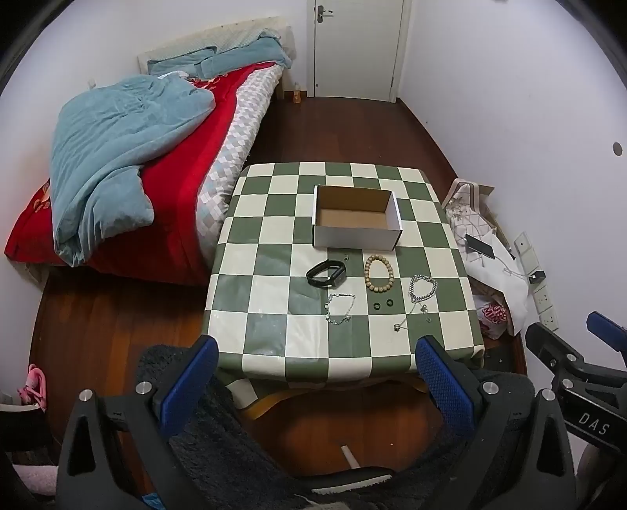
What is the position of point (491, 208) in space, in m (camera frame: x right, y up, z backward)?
(0.887, 0.292, -0.945)

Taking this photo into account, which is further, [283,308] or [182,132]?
[182,132]

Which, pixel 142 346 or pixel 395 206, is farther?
pixel 142 346

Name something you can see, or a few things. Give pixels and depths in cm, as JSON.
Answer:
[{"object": "table", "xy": [267, 353], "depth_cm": 39.0}]

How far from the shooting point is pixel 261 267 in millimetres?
479

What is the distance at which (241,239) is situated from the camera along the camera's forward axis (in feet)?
1.692

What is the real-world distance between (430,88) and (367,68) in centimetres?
75.9

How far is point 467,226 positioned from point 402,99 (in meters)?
1.831

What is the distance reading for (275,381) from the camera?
45.0 cm

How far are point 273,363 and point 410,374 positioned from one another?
0.858 ft

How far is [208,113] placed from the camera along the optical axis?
0.773 meters

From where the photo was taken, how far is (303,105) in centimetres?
186.9

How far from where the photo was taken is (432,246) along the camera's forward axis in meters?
0.514

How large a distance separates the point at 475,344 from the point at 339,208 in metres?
0.432

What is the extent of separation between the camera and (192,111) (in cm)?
68.9

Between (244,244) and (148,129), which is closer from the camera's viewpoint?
(244,244)

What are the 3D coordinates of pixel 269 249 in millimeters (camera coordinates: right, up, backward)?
(-98, 36, -502)

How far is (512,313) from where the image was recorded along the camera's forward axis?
628 millimetres
